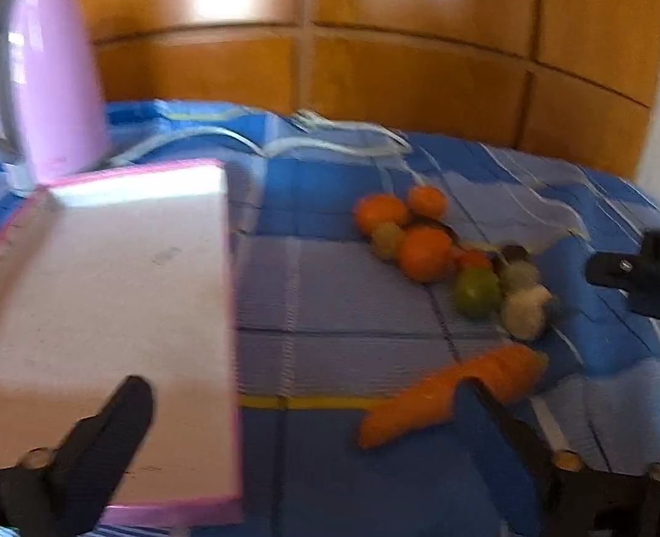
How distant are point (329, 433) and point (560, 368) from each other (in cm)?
14.8

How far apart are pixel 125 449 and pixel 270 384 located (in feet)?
0.33

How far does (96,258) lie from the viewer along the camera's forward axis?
0.25 metres

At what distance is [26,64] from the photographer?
0.830 feet

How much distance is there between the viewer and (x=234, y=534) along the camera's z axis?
4.55 inches

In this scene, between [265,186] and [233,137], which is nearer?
[265,186]

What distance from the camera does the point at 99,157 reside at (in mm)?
376

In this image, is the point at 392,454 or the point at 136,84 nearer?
the point at 392,454

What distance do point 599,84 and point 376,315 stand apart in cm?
71.5

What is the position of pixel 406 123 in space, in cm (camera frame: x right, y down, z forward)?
(12.8, -23.5, 58.3)

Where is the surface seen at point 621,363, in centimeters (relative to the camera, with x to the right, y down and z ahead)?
(20.7, 6.6, 20.3)

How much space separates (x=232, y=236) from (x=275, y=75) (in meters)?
0.35

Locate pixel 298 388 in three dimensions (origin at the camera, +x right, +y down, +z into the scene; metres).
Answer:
(-0.015, 0.059, 0.180)

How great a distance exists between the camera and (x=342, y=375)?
0.19 m

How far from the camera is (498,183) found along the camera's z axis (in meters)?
0.45

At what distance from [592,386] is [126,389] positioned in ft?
0.80

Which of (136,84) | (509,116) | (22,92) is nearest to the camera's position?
(22,92)

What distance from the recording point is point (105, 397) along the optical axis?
15.5cm

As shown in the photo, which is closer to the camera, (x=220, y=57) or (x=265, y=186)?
(x=265, y=186)

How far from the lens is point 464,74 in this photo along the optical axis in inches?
21.24

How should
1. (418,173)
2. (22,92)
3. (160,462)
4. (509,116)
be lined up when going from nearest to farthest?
(160,462), (22,92), (418,173), (509,116)

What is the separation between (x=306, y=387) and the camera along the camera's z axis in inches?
7.11

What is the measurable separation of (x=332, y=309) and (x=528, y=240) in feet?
0.75
